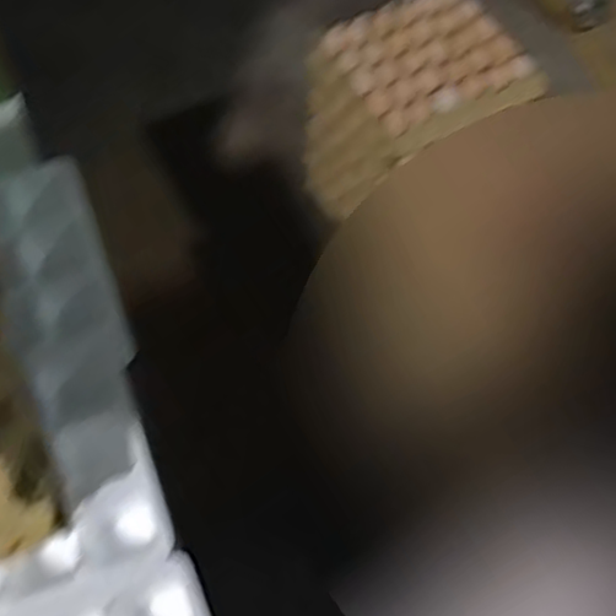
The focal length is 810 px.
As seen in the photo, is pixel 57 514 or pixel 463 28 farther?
pixel 463 28

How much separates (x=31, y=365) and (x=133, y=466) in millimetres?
132

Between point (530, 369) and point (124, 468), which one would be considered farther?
point (530, 369)

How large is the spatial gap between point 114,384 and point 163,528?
0.139m

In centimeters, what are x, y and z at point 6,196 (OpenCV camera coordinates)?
(-26.5, -9.7, 71.1)

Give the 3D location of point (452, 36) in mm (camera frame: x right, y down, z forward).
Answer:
(246, -465, 1407)

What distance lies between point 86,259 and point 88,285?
0.024 m

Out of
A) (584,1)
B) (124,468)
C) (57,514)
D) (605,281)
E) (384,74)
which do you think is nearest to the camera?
(57,514)

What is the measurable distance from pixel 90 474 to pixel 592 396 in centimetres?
75.8

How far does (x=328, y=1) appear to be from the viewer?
2129 mm

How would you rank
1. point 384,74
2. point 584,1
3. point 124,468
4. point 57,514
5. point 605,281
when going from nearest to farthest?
point 57,514, point 124,468, point 605,281, point 384,74, point 584,1

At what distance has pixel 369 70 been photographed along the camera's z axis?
133.2 centimetres

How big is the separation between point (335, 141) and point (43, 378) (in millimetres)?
979

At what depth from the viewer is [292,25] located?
2.068 metres

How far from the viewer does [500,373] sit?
1.182 metres

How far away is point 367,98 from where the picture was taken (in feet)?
4.448

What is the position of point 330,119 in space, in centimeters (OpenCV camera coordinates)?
(4.1, -34.7, 150.9)

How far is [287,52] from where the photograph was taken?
2.068m

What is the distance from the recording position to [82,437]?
618mm

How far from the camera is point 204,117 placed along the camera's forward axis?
6.864ft

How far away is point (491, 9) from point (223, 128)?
2.421 ft

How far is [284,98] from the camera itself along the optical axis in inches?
82.62
